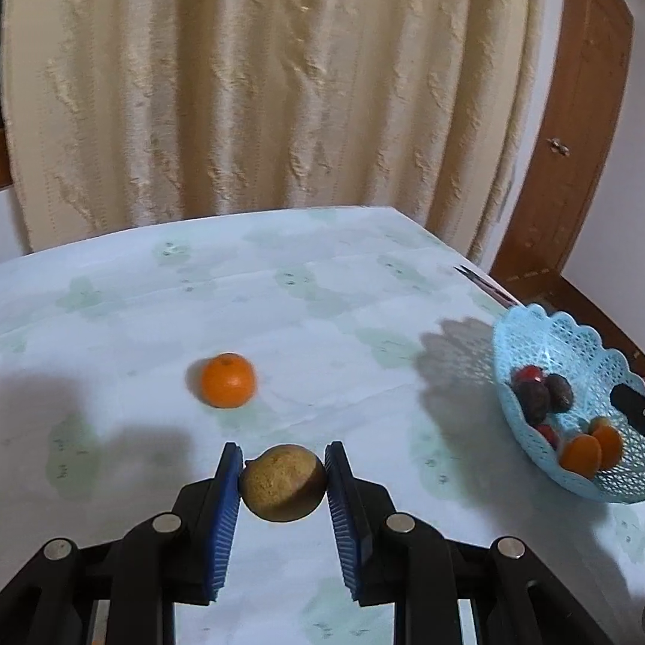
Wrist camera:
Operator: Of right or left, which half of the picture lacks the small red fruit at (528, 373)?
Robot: left
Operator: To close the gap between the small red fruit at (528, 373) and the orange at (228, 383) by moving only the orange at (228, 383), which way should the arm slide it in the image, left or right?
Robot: right
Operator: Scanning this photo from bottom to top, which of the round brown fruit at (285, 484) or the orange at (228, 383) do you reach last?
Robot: the orange
